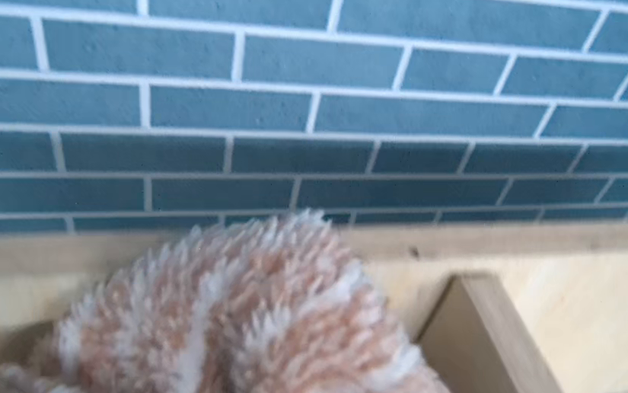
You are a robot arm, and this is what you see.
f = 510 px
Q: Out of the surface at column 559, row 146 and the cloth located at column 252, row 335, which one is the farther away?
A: The surface at column 559, row 146
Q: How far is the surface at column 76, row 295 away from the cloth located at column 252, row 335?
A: Around 0.051 m
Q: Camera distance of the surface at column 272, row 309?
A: Around 0.086 m
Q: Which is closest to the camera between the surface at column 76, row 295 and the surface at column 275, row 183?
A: The surface at column 76, row 295
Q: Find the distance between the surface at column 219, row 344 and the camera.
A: Around 0.088 m
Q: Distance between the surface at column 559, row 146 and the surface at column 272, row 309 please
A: Around 0.477 m
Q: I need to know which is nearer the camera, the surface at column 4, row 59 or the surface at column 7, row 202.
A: The surface at column 4, row 59
